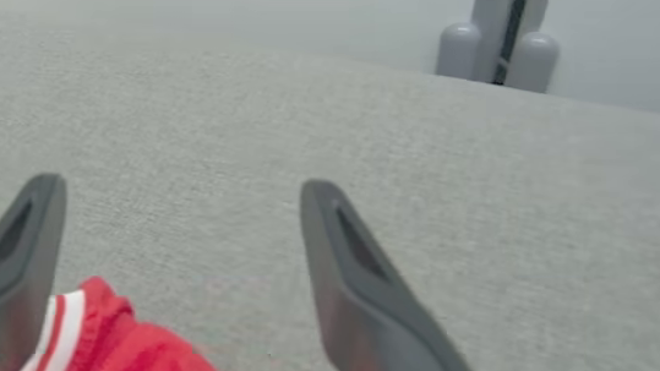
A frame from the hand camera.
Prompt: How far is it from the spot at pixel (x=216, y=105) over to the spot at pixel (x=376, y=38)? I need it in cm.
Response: 37.0 centimetres

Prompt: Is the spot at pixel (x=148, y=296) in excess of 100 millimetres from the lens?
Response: Yes

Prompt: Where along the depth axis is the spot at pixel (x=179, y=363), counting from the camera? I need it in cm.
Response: 20.5 centimetres

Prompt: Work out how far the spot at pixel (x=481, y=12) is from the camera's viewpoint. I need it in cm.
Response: 64.1 centimetres

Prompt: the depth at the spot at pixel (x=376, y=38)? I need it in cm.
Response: 69.4 centimetres

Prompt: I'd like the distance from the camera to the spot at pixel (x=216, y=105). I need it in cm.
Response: 36.3 centimetres

